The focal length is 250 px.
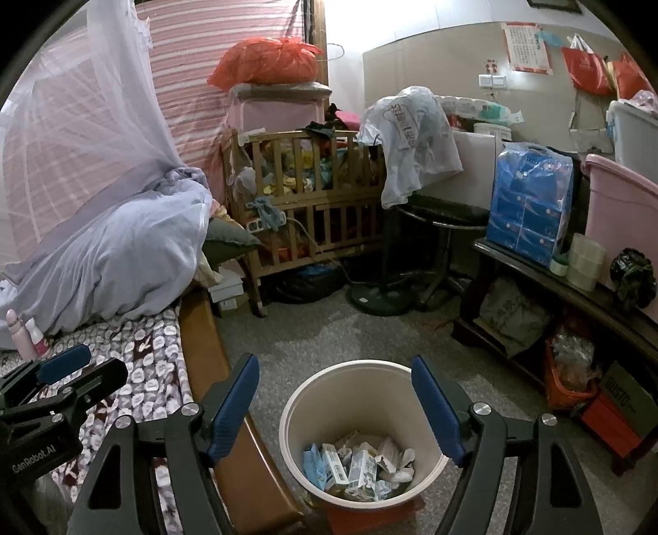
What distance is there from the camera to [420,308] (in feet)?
3.924

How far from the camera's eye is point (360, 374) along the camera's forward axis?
44.8cm

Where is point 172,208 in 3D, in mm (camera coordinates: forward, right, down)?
(439, -334, -175)

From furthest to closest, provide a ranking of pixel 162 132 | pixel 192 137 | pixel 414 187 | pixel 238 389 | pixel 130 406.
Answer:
pixel 192 137, pixel 414 187, pixel 162 132, pixel 130 406, pixel 238 389

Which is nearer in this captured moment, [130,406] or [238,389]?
[238,389]

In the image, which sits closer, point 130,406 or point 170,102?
point 130,406

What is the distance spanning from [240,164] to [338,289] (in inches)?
32.10

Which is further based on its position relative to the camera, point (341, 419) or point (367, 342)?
point (367, 342)

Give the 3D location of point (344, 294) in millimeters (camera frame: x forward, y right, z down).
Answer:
(1349, 67, 12)

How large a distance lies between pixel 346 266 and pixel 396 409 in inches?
36.56

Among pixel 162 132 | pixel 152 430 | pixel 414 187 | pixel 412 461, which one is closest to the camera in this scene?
pixel 152 430

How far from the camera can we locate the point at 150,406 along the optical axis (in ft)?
0.844

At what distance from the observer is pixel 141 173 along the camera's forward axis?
52.3 cm

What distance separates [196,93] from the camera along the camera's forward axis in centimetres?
105.3

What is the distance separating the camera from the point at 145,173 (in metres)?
0.535

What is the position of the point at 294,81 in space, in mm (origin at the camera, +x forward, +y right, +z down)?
(926, -184, -1038)

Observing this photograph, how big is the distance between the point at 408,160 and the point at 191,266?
2.711 feet

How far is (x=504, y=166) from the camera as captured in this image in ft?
2.053

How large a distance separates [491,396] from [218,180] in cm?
178.8

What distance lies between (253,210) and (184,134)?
89.6 centimetres

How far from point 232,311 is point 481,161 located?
135.1 centimetres

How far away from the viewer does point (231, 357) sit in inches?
37.93

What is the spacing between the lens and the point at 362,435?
529 mm
